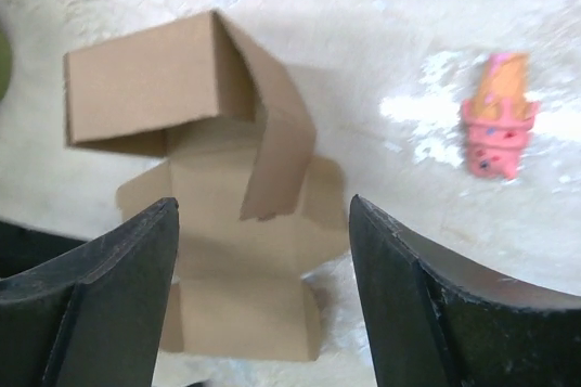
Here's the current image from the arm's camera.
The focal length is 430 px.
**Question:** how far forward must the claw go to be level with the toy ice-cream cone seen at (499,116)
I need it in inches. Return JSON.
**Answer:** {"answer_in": 3.3}

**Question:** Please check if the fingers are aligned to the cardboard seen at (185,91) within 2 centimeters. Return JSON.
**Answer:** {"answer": false}

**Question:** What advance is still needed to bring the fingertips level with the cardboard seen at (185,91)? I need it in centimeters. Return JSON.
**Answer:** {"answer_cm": 9.2}

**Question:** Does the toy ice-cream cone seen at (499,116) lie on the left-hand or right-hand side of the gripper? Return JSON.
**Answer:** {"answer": "right"}

